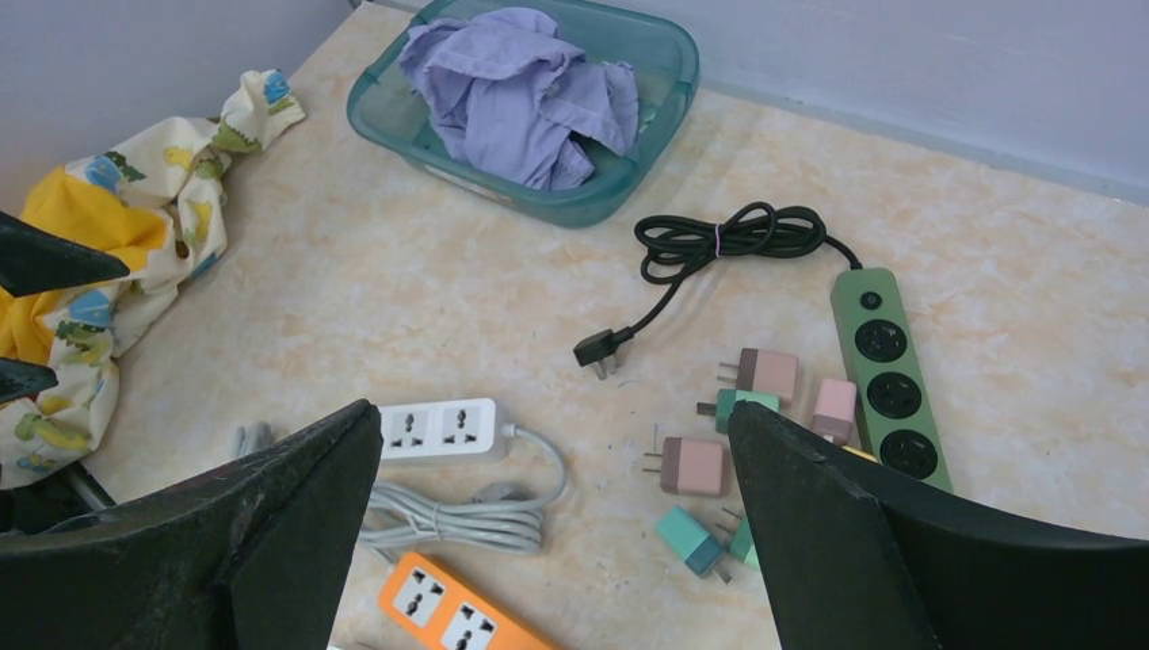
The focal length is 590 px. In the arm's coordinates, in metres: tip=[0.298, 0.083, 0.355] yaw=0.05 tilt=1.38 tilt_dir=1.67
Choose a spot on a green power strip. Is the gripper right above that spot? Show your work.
Green power strip: at (888, 373)
Going straight down, the gripper lands at: (663, 570)
Gap right in the image ≈ 0.182 m
Gap up in the image ≈ 0.130 m
Image right, in the arm's axes = (cos(yaw), sin(yaw)) = (cos(0.05), sin(0.05)) = (0.999, 0.050)
Image up, in the arm's axes = (-sin(yaw), cos(yaw)) = (-0.050, 0.999)
Move = gap right · image right + gap up · image up = 0.182 · (0.999, 0.050) + 0.130 · (-0.050, 0.999) = (0.175, 0.139) m
Goal = tip + move = (0.298, 0.083) + (0.175, 0.139) = (0.473, 0.222) m
Length of the move = √(0.175² + 0.139²) = 0.223 m
Lined up (within 0.02 m)? 0.223 ≥ 0.02, so no
